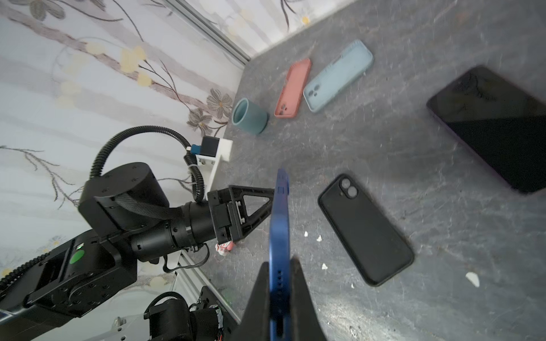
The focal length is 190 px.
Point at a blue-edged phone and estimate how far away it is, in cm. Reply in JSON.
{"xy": [279, 233], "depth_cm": 7.5}
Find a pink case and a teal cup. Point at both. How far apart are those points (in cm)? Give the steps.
Pink case: pixel (287, 108), depth ≈ 50.1 cm
Teal cup: pixel (249, 116), depth ≈ 50.8 cm
Difference across the image ≈ 10.1 cm
Depth difference = 50.8 - 50.1 = 0.7 cm
Distance = √(difference across the image² + depth difference²) = √(10.1² + 0.7²) = 10.1 cm
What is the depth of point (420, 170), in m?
0.264
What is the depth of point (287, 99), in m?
0.508
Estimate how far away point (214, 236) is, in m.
0.274
